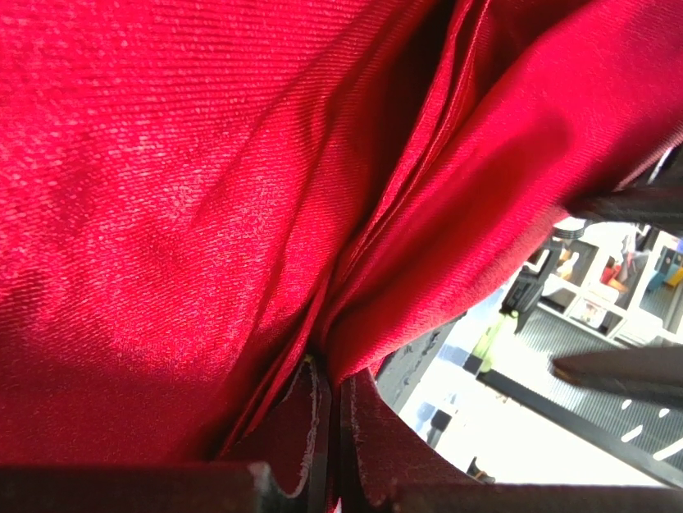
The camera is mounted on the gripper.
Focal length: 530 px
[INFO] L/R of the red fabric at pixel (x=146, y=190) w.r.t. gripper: left
